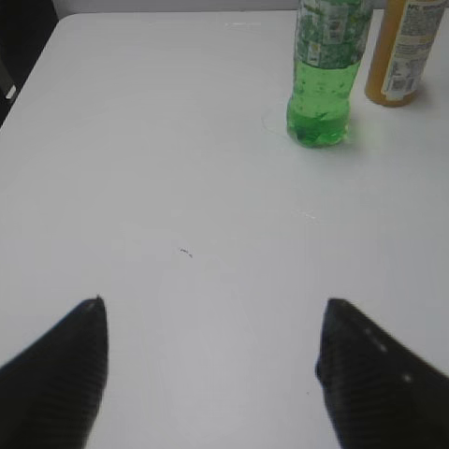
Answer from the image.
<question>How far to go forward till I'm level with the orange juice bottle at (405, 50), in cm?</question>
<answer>37.2 cm</answer>
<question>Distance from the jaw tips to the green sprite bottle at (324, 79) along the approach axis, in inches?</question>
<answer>12.5 in</answer>
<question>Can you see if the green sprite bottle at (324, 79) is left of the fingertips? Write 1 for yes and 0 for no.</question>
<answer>0</answer>
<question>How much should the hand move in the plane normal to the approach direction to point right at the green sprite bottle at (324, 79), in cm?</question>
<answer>right: 10.1 cm; up: 3.9 cm</answer>
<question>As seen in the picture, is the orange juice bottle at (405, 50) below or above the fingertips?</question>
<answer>above</answer>
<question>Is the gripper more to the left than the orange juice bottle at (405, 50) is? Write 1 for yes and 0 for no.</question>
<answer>1</answer>
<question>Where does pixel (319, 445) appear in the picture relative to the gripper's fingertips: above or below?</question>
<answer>below</answer>
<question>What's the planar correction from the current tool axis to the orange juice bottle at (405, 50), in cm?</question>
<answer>right: 19.0 cm; up: 6.1 cm</answer>
